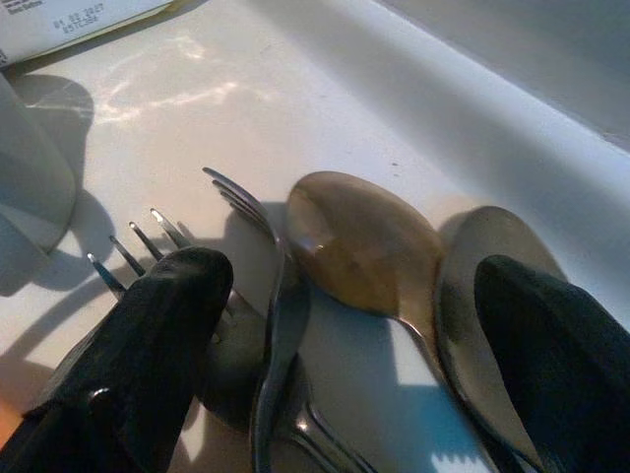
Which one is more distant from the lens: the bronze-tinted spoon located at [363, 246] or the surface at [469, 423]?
the bronze-tinted spoon located at [363, 246]

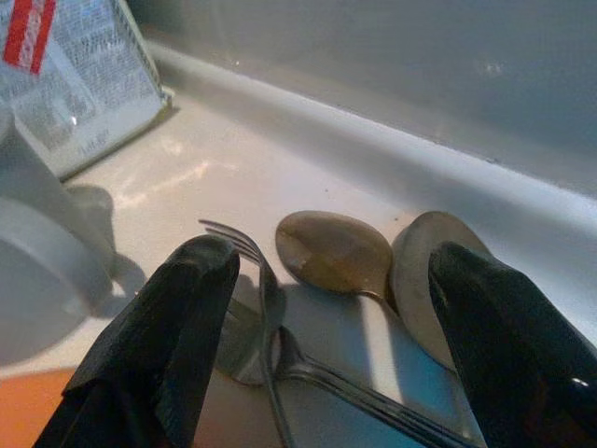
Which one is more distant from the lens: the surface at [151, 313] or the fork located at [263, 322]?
the fork located at [263, 322]

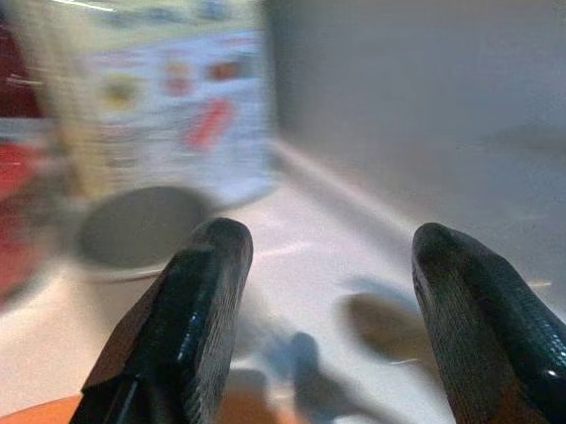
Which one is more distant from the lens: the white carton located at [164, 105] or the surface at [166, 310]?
the white carton located at [164, 105]

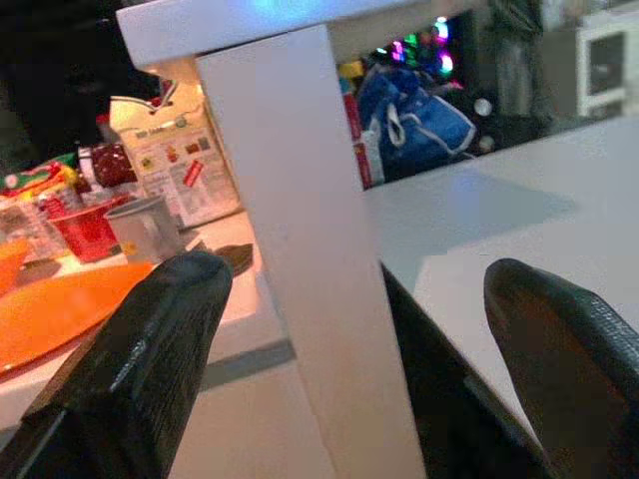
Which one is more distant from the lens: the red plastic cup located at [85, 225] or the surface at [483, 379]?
the red plastic cup located at [85, 225]

